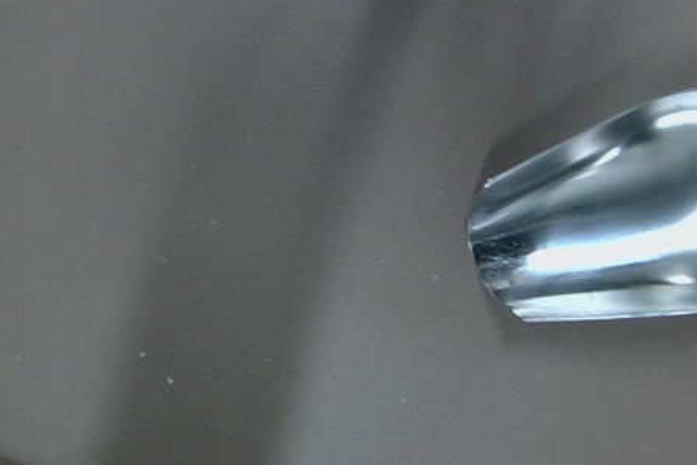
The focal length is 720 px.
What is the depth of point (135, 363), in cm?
36.4
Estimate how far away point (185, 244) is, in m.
0.363
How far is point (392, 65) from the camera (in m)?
0.358
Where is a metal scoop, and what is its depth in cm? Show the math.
Location: (676, 206)
Edge pixels: (637, 108), (653, 315)
Span in the image = √((653 − 637)² + (315 − 108)²) = 208 px
Physical span ≈ 9.4 cm
Distance = focal length × physical span ÷ span in the image = 720 × 9.4 ÷ 208 = 32.5 cm
